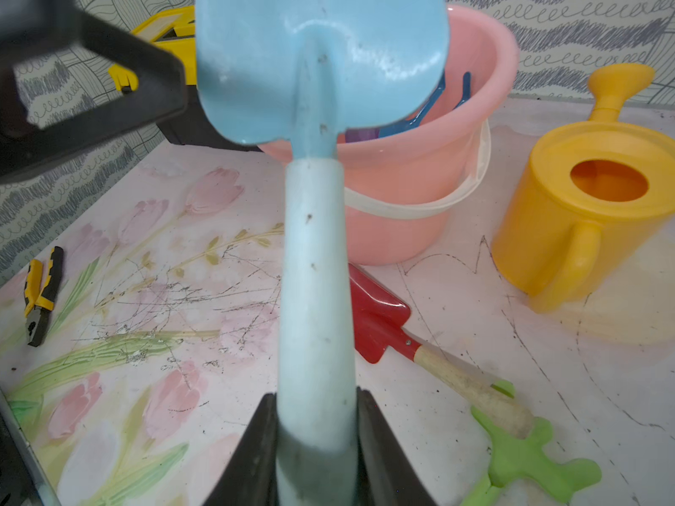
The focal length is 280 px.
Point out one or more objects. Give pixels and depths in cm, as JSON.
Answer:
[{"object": "trowel", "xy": [320, 65], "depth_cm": 11.0}]

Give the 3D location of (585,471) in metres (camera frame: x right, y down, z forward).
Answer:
(0.175, 0.145, 0.221)

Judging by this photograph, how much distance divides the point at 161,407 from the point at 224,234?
22.0 cm

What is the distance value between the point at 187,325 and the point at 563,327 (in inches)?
15.70

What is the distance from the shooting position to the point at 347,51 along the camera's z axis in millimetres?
113

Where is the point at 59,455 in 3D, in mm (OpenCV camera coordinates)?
(-296, 201, 280)

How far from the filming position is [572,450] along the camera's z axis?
234 mm

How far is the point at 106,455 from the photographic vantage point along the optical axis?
0.274 meters

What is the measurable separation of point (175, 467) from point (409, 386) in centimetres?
23.3

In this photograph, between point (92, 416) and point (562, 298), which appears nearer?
point (562, 298)

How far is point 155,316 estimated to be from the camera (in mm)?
355

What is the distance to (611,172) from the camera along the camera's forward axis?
0.226 m

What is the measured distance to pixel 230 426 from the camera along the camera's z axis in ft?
0.897

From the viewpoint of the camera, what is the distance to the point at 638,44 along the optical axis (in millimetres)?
395

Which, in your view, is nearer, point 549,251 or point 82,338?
point 549,251

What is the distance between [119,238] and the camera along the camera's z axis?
1.478ft

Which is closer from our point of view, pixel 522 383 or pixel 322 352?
pixel 322 352

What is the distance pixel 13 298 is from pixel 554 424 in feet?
2.370
